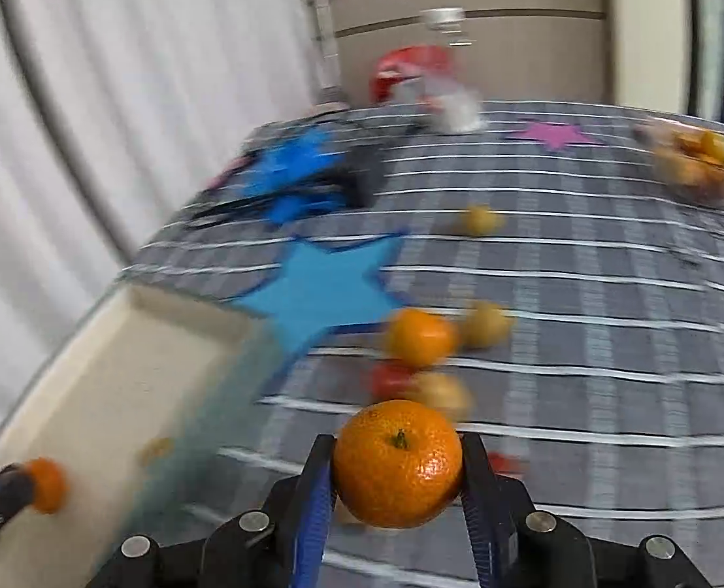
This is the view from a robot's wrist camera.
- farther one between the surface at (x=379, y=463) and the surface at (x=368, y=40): surface at (x=368, y=40)
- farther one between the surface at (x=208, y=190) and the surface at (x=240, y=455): surface at (x=208, y=190)
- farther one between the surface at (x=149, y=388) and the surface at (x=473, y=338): surface at (x=149, y=388)
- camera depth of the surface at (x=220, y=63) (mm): 1055
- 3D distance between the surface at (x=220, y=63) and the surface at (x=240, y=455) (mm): 1236
